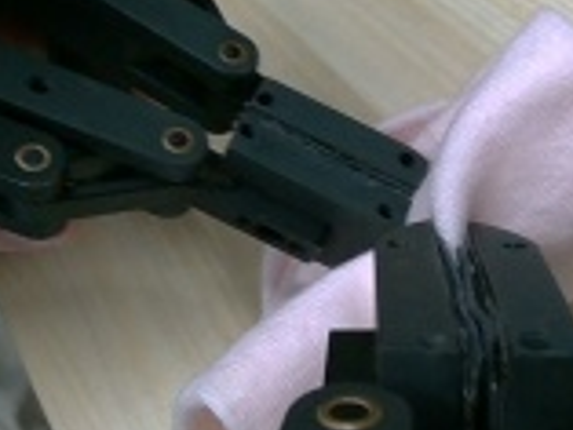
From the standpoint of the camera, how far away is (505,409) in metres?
0.070

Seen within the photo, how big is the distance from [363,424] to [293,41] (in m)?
0.164

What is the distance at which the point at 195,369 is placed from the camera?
0.583ft

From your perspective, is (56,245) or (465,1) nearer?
(465,1)

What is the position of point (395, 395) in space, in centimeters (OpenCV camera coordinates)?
(1.0, 1.6, 6.7)

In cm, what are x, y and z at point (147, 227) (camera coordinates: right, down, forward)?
(-3.4, 0.3, 20.6)

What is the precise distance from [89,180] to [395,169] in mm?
51

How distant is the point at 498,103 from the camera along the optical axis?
0.088m

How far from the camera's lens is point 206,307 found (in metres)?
0.185

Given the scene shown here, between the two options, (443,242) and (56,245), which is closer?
(443,242)

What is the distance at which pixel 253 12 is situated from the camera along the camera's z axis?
0.228 m

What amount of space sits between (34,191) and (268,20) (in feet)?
0.378

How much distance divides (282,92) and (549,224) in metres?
0.061

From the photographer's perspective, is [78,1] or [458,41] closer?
[78,1]

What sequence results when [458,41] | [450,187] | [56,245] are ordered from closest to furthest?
[450,187], [458,41], [56,245]

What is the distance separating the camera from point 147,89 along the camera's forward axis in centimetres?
15.1

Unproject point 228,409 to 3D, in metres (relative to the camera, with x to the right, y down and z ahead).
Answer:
(-0.007, 0.023, 0.094)

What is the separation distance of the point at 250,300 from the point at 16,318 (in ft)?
0.222

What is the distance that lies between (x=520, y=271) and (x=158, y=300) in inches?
4.89

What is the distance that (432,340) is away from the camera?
0.241 feet

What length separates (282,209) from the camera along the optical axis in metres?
0.140

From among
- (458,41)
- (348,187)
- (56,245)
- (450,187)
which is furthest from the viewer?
(56,245)

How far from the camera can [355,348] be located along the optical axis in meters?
0.086
